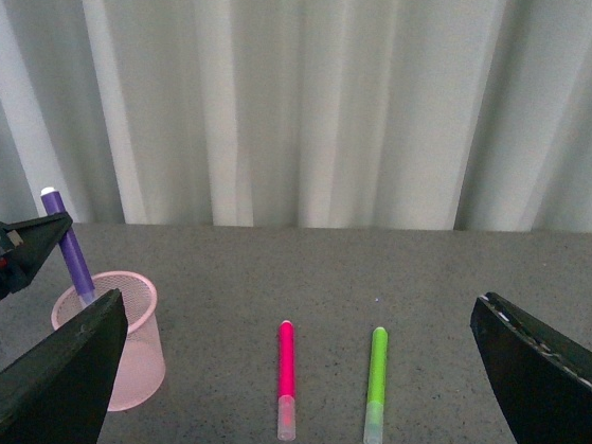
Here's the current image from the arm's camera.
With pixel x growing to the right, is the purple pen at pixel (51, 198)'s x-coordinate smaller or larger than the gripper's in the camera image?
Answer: smaller
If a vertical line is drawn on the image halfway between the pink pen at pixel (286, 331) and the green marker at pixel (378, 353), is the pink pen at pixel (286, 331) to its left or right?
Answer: left
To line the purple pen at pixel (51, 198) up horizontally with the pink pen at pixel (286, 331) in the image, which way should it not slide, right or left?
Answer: left
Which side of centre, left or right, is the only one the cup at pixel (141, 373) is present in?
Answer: left
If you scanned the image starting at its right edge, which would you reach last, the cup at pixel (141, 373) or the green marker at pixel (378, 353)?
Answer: the cup
